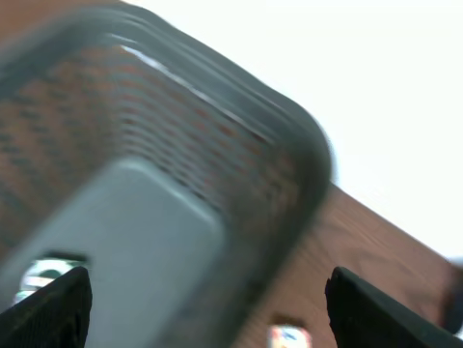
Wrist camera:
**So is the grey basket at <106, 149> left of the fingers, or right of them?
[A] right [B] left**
B

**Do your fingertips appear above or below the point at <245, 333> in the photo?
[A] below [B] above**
B

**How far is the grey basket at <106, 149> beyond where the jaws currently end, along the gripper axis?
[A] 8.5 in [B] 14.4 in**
B

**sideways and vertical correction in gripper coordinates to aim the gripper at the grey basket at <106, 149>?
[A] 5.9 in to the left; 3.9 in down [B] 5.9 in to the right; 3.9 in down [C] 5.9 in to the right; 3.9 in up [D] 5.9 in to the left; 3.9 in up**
A

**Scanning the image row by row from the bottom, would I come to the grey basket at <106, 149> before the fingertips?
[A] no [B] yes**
A

